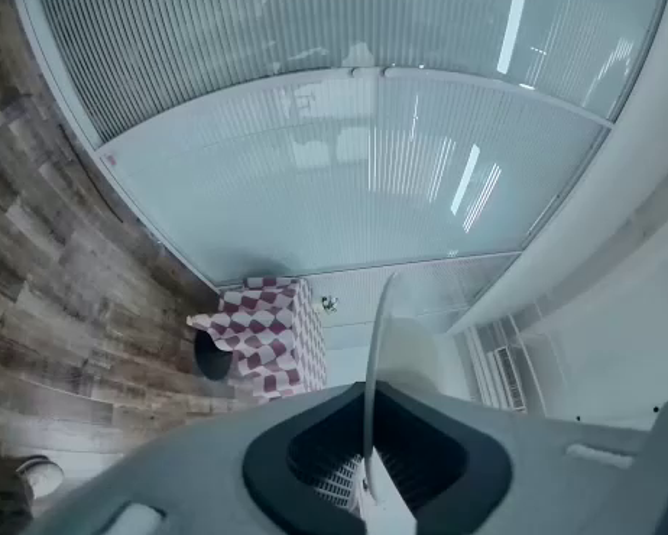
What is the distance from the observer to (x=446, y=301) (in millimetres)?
2027

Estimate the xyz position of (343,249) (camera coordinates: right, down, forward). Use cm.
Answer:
(5.4, -10.7, 129.0)

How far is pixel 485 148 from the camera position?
2.391ft

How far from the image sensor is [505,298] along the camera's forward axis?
201.7cm

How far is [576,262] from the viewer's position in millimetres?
1430

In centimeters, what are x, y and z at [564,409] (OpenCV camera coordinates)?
(263.2, 169.4, 136.4)

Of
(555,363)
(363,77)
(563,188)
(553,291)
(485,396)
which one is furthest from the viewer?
(485,396)

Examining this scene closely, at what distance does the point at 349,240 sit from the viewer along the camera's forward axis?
48.31 inches

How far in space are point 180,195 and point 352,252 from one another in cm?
93.9

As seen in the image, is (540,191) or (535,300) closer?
(540,191)

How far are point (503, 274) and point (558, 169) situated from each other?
109.3 cm

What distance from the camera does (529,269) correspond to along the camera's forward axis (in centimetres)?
150.3

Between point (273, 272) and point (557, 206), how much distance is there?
192.4 cm

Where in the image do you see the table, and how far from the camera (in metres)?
(262,336), 0.977 metres

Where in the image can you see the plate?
(375, 357)

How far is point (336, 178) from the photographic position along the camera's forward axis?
0.899 m

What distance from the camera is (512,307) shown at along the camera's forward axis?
231.6cm

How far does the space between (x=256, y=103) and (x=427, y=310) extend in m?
2.224

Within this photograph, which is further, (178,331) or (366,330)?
(366,330)
